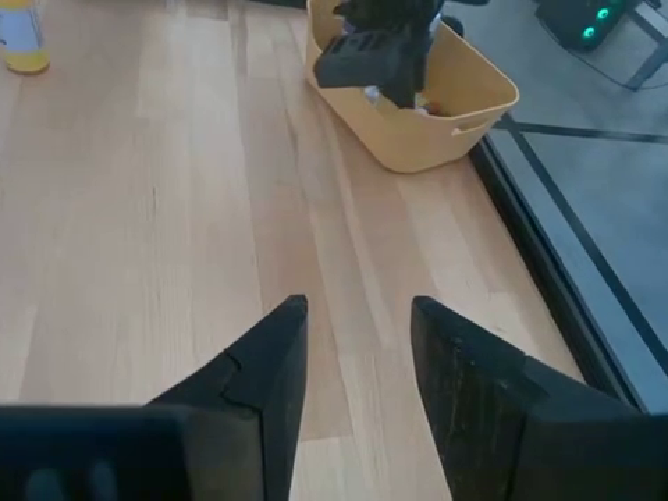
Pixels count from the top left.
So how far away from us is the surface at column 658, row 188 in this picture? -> 226.6 cm
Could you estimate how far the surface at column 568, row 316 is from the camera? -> 37.5 cm
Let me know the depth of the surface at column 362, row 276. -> 35.4 cm
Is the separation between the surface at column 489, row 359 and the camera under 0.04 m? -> no
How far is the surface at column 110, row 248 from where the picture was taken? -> 30.7 cm
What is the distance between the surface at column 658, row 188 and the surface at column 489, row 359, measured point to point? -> 272.0 cm
